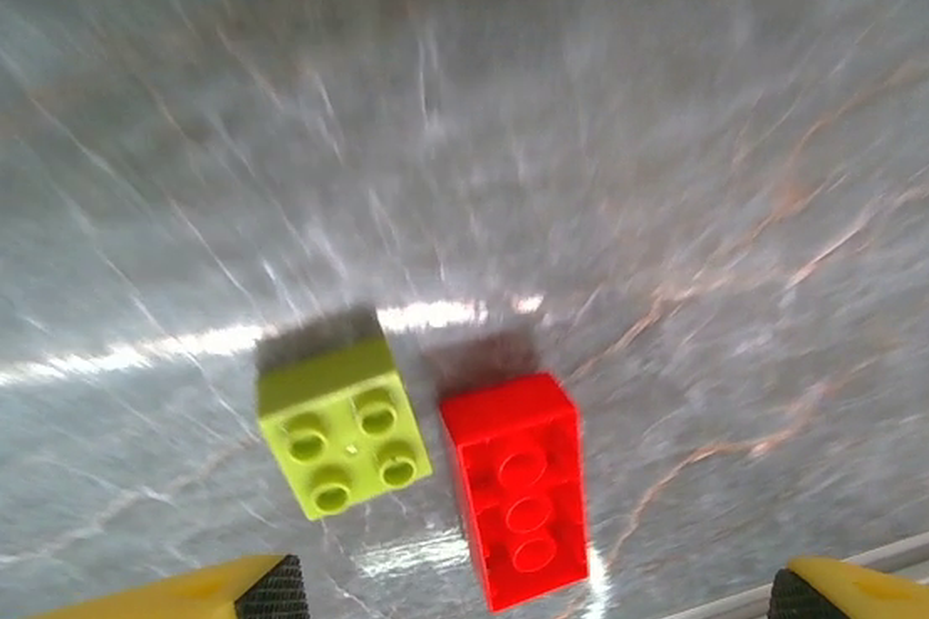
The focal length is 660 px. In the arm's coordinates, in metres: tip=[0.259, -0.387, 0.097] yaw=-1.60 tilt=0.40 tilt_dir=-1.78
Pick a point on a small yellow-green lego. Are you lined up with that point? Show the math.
Small yellow-green lego: at (337, 423)
Going straight down, the gripper lands at: (404, 327)
Gap right in the picture ≈ -0.021 m
Gap up in the picture ≈ -0.011 m
Picture right, in the arm's axes = (cos(yaw), sin(yaw)) = (cos(-1.60), sin(-1.60)) = (-0.029, -1.000)
Picture up, in the arm's axes = (-sin(yaw), cos(yaw)) = (1.000, -0.029)
Move = gap right × picture right + gap up × picture up = -0.021 × (-0.029, -1.000) + (-0.011) × (1.000, -0.029) = (-0.010, 0.021) m
New position = tip + move = (0.259, -0.387) + (-0.010, 0.021) = (0.249, -0.366) m
Length of the move = √((-0.010)² + 0.021²) = 0.023 m
Lined up (within 0.02 m)? 0.023 ≥ 0.02, so no
